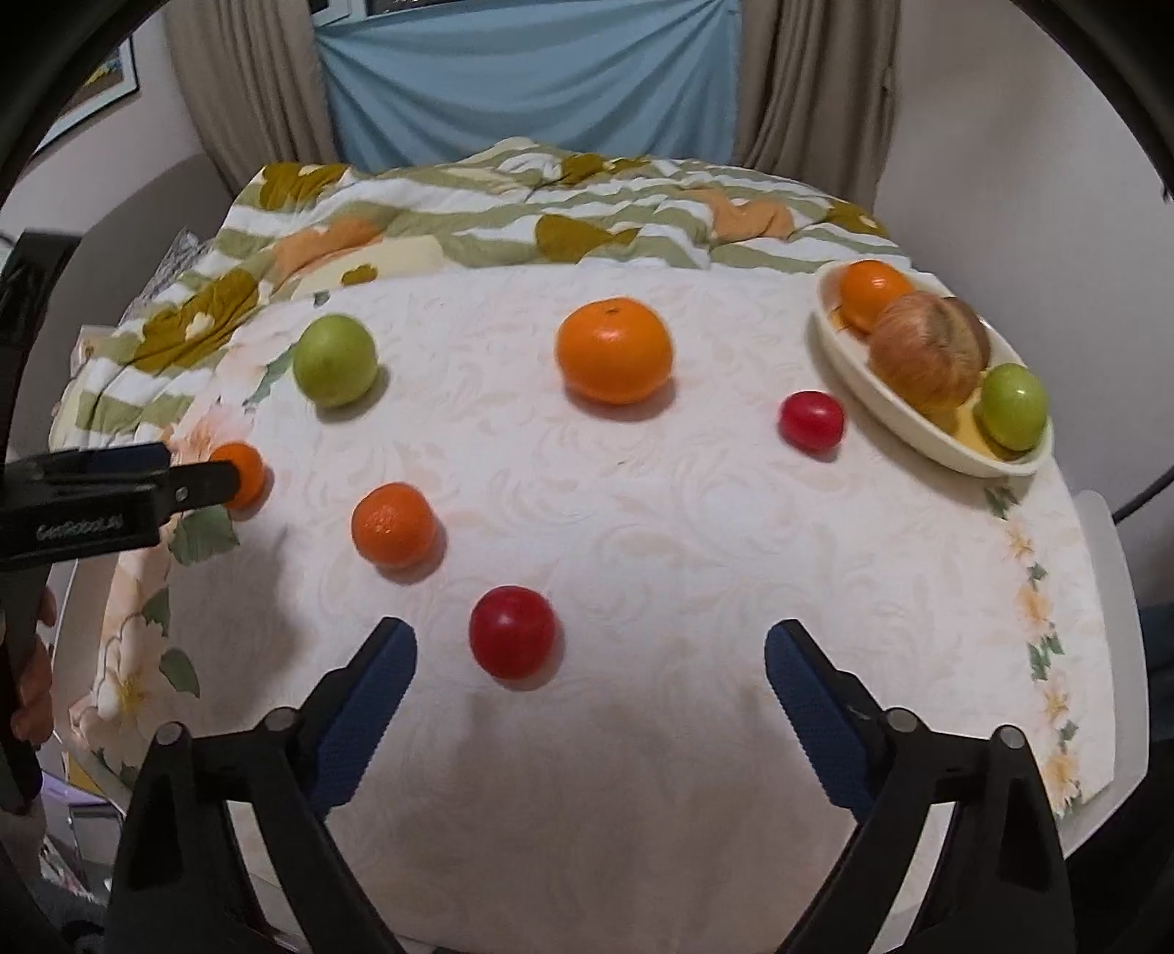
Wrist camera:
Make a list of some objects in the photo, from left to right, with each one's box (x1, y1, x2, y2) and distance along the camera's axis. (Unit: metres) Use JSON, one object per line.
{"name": "green apple", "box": [293, 314, 378, 408], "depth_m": 0.202}
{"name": "large orange fruit", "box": [351, 483, 437, 569], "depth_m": 0.162}
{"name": "red tomato", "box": [470, 586, 557, 681], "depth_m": 0.143}
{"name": "large orange fruit", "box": [555, 298, 674, 405], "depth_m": 0.194}
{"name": "red tomato", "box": [779, 391, 845, 454], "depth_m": 0.195}
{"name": "white oval bowl", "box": [813, 262, 1054, 478], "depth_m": 0.199}
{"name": "large orange fruit", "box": [841, 260, 915, 334], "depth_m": 0.223}
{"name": "brown onion", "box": [869, 291, 990, 412], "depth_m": 0.168}

